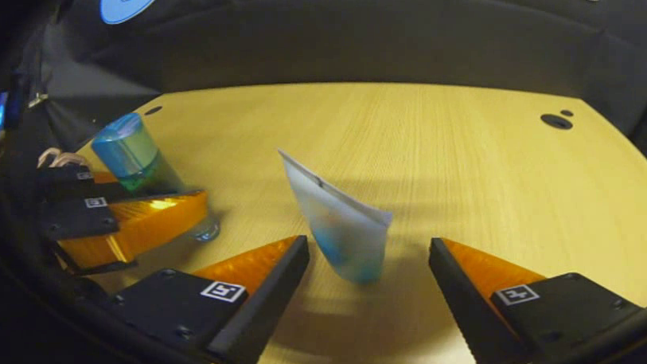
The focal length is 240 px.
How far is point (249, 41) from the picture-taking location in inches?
16.36

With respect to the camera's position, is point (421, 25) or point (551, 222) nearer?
point (551, 222)

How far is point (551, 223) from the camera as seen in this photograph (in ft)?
0.440

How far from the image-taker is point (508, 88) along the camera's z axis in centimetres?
35.5

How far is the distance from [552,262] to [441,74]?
1.421 feet

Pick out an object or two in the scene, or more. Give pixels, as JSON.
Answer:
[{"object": "tube", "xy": [343, 229]}, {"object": "blue bottle", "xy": [133, 152]}]

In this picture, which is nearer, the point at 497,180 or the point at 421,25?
the point at 497,180

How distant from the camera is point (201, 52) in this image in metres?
0.458

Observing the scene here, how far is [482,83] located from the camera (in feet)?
1.215

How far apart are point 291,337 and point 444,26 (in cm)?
50.7

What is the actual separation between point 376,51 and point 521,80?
1.045ft

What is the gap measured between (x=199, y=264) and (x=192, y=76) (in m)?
0.624

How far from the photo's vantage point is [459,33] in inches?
11.54

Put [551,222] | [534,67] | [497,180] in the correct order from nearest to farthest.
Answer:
[551,222] → [497,180] → [534,67]

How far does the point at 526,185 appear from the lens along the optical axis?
0.577ft

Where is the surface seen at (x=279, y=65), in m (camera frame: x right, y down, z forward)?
(-0.109, -0.284, 0.467)

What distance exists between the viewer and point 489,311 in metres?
0.059

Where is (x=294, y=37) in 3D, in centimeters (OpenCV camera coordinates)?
(-7.3, -31.9, 39.4)
